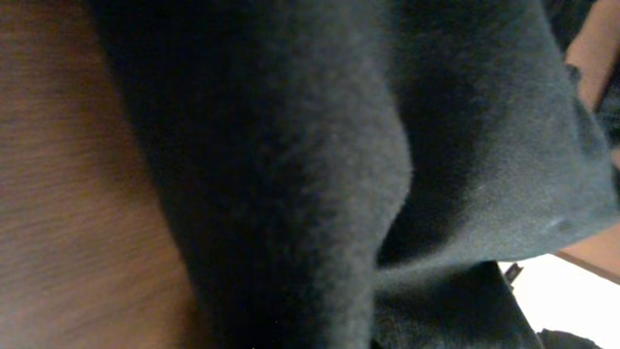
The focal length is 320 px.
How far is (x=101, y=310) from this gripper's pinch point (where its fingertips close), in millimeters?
64

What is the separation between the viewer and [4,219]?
7.2cm

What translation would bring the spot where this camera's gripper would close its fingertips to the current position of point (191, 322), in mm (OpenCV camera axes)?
(-46, 23, 26)

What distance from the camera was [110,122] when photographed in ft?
0.261

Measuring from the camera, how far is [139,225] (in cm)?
9.4

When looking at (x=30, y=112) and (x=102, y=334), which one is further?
(x=102, y=334)

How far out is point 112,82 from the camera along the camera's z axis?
76 mm

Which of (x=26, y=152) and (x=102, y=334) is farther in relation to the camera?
(x=102, y=334)

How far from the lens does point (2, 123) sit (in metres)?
0.067

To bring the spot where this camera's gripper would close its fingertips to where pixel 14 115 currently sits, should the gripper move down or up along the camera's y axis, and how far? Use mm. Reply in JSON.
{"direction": "up", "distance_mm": 47}

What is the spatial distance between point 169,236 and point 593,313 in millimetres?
1188

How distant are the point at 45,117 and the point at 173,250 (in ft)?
0.175

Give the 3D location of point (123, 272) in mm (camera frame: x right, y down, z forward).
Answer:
(-58, 30, 96)

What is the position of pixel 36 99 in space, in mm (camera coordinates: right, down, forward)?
(-61, -17, 69)

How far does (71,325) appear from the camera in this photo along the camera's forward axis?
0.299ft

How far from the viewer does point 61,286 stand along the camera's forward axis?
3.37 inches

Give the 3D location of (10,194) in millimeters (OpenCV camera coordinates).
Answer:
(-69, 4, 72)

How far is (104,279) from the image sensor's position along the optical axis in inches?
3.66

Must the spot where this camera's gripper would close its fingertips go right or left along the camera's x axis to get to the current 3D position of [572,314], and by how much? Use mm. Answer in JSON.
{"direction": "right", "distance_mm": 744}

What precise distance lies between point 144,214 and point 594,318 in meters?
1.201

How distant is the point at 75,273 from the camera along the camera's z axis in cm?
8.7

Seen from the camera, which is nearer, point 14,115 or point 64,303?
point 14,115
